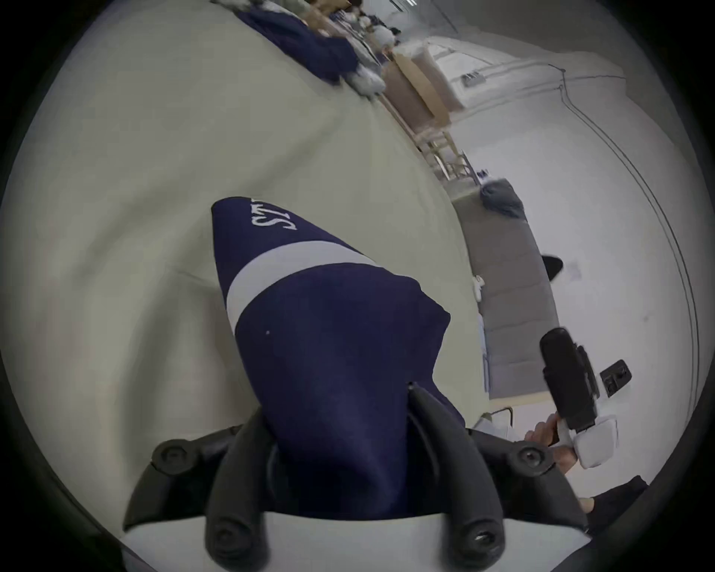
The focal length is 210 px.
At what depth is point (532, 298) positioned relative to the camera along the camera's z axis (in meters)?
0.74

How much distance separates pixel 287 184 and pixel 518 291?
101.3cm

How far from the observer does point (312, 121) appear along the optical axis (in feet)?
0.76

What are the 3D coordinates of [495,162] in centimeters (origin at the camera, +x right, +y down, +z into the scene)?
(198.3, -179.1, 227.4)

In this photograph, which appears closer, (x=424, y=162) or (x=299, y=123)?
(x=299, y=123)

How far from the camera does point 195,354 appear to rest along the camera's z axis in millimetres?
98

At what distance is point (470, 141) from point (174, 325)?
13.306 feet

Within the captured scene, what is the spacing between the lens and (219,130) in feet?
0.41

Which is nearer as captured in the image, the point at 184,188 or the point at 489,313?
the point at 184,188

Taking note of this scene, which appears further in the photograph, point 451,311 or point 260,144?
point 451,311

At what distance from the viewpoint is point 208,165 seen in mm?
119

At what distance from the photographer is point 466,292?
731 millimetres

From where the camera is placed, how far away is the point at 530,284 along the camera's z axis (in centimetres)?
75.7

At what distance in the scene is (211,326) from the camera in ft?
0.36

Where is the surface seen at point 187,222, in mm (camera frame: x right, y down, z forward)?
(-111, -42, 105)

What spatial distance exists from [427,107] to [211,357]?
1.37 meters

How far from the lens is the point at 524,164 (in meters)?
1.94

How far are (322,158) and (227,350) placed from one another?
0.769 feet

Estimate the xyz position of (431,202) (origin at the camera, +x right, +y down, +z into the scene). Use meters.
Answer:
(0.245, -0.282, 0.645)

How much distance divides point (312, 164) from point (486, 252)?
101.4 cm

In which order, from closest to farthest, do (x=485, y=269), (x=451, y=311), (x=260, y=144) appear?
(x=260, y=144)
(x=451, y=311)
(x=485, y=269)

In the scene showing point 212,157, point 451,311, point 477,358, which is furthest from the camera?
point 477,358

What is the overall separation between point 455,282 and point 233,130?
2.111 ft
